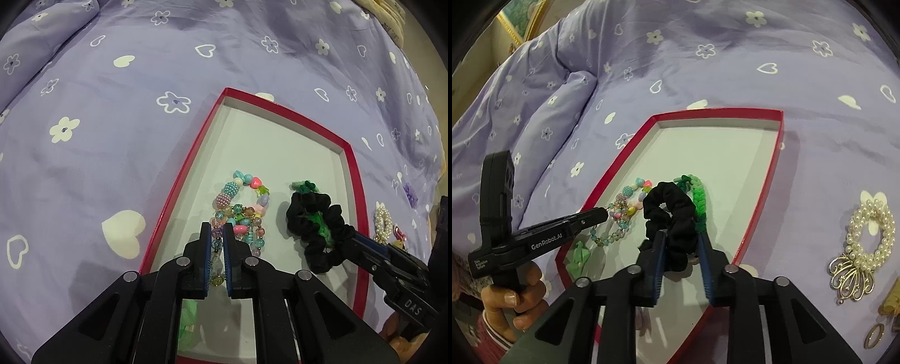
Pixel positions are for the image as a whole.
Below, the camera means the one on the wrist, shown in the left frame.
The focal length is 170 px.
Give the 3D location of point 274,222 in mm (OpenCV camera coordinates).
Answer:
(55, 36, 154)

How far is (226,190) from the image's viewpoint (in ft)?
0.507

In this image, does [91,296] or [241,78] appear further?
[241,78]

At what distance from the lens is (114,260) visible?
107 millimetres

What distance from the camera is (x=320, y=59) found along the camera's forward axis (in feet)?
0.875

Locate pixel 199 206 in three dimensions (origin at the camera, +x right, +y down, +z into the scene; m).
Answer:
(-0.015, 0.019, 0.147)

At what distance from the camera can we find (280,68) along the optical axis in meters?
0.260

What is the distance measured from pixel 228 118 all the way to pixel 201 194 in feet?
0.363

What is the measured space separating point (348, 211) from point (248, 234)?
0.503ft

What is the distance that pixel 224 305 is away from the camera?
0.113 m

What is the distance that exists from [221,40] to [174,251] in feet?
1.120

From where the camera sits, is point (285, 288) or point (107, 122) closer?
point (285, 288)

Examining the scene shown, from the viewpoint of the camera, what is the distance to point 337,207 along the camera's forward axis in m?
0.136

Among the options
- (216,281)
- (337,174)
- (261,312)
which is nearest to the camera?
(261,312)

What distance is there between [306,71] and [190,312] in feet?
1.422

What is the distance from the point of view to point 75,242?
0.331 ft

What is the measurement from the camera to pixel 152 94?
0.609 feet
